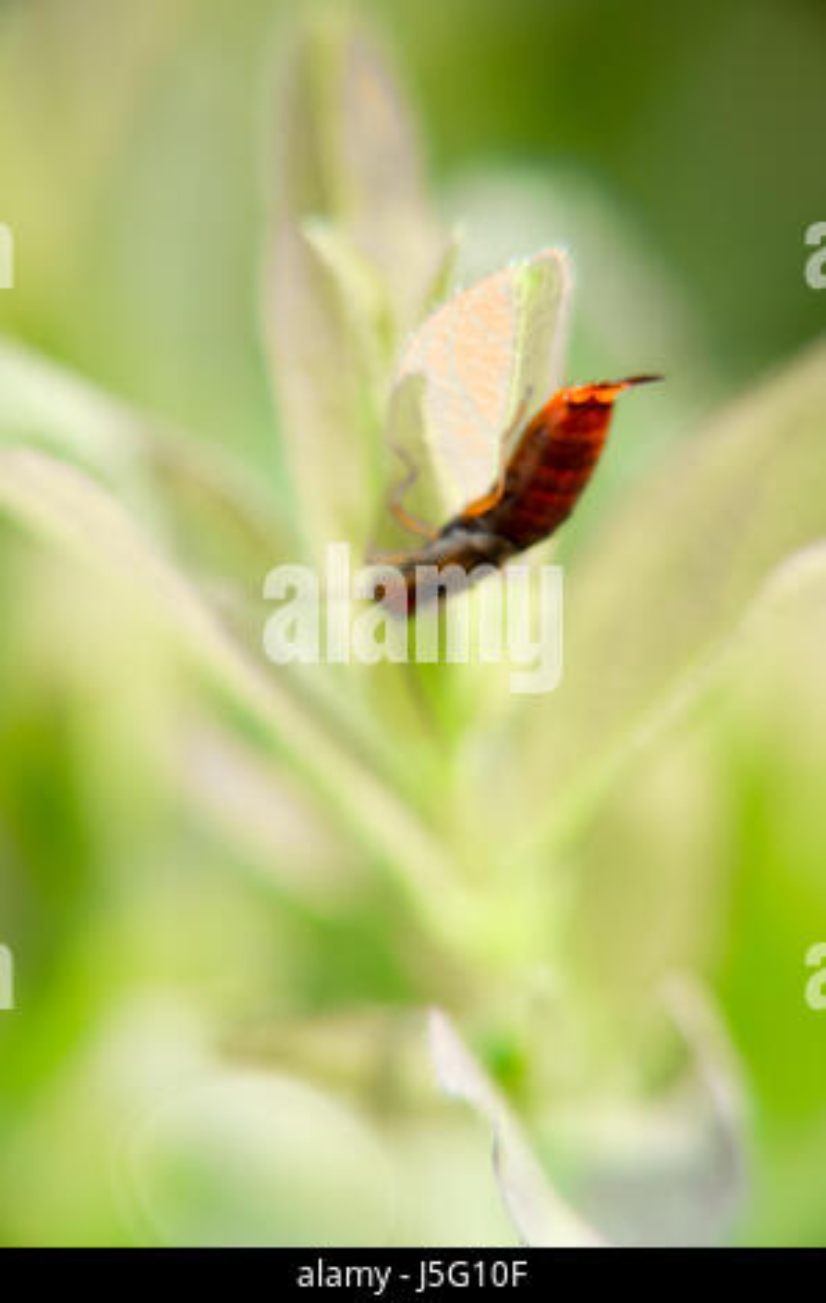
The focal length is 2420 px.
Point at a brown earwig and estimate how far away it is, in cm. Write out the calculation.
Position in the image: (511, 500)
Endpoints: (394, 611), (655, 375)
Apparent span = √((655 − 394)² + (611 − 375)²) = 352 px
Actual span ≈ 1.3 cm
Depth = focal length × actual span ÷ apparent span = 2420 × 1.3 ÷ 352 = 8.9 cm
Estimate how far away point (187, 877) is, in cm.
11.8
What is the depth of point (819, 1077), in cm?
10.9
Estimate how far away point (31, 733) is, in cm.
11.9
